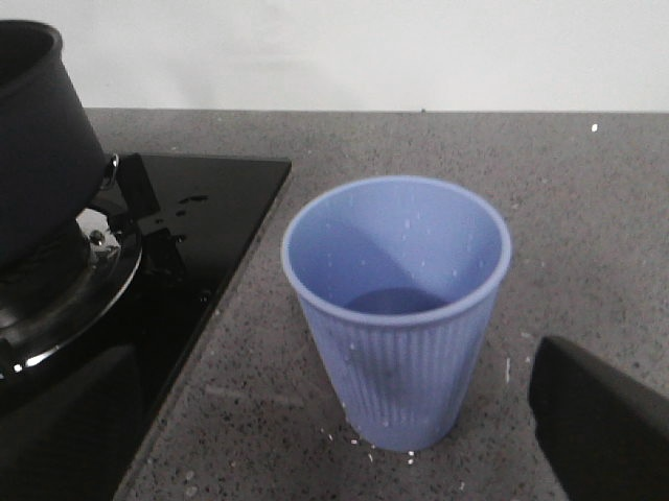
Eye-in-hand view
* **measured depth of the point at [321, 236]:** 0.22 m
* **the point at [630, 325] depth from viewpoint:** 0.28 m
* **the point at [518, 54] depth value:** 0.45 m
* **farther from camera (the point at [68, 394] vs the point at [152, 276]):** The point at [152, 276]
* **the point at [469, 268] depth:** 0.22 m
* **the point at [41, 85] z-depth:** 0.26 m
